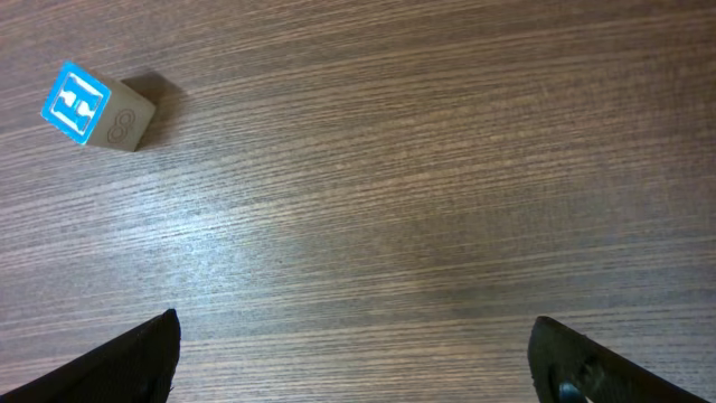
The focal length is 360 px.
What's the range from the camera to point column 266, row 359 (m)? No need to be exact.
0.19

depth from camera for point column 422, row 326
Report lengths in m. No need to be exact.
0.17

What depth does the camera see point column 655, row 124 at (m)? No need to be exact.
0.16

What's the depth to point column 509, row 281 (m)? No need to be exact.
0.17

